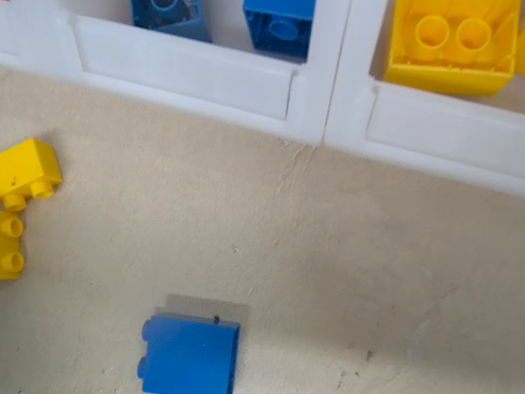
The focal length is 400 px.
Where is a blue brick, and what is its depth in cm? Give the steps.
Position in the image: (189, 358)
Endpoints: (145, 352), (236, 363)
Size in the image = sqrt((236 - 145)^2 + (363 - 352)^2) = 92 px
Actual size ≈ 4.1 cm
Depth = focal length * actual size / size in the image = 400 * 4.1 / 92 = 17.8 cm
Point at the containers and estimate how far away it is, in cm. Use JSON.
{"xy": [184, 69], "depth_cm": 15.9}
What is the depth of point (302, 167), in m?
0.192
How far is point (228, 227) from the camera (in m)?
0.194
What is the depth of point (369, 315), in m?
0.183
